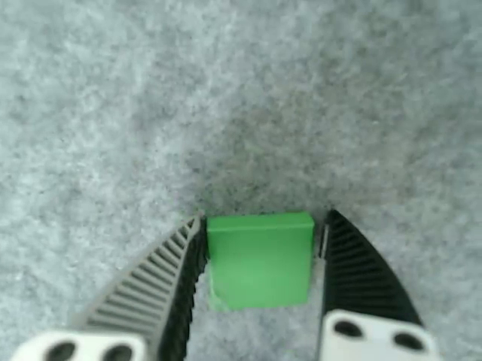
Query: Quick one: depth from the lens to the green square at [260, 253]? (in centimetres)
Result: Depth: 11.6 centimetres.
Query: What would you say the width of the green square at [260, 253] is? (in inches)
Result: roughly 1.4 inches
